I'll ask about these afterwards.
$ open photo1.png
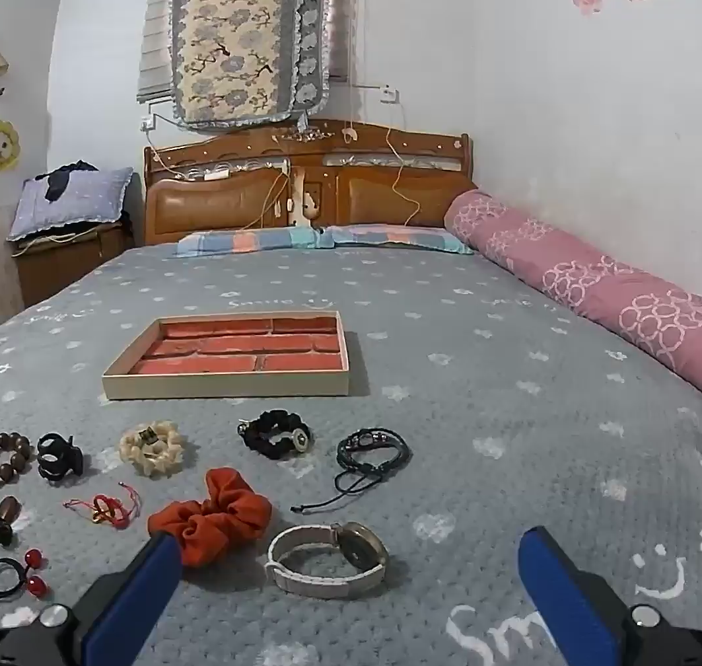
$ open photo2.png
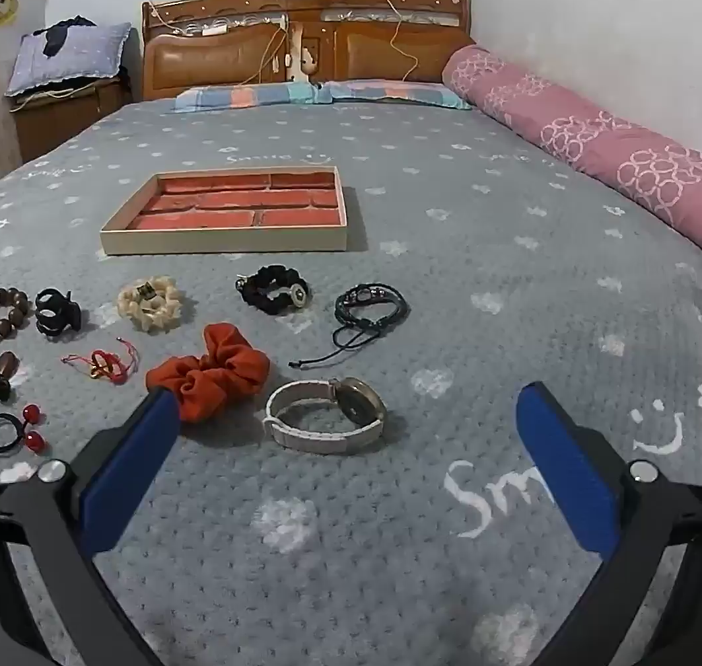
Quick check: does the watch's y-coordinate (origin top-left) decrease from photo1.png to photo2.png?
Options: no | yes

yes

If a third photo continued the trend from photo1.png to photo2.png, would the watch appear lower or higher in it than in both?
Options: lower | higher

higher

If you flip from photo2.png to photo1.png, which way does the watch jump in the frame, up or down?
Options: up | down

down

